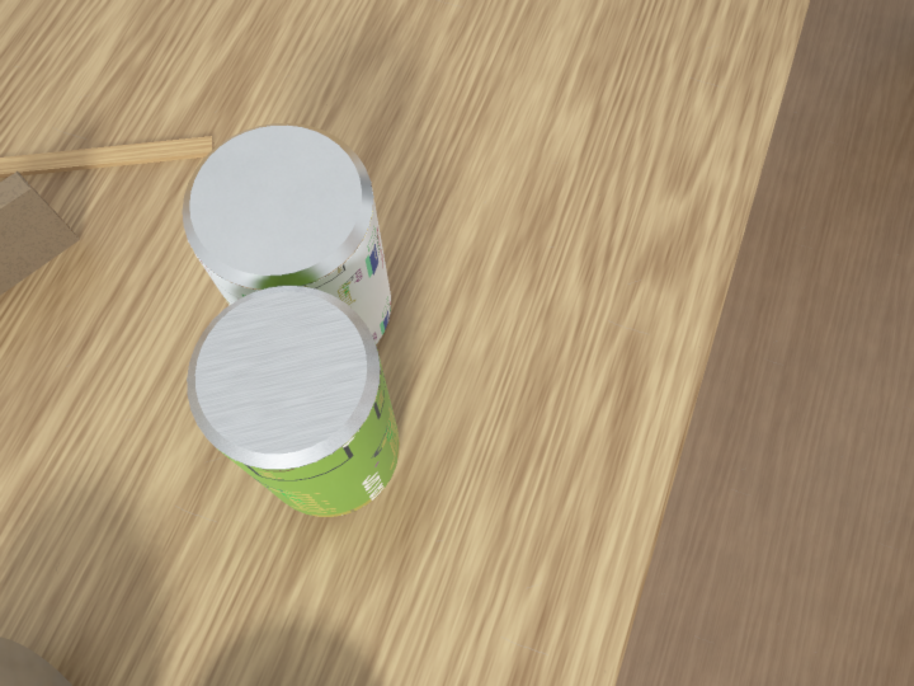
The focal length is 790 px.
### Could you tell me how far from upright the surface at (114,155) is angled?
88°

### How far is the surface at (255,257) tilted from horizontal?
0°

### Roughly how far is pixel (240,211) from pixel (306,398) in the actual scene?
8 centimetres

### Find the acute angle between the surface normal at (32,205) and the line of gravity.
90°

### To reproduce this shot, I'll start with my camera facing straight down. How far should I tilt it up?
20°

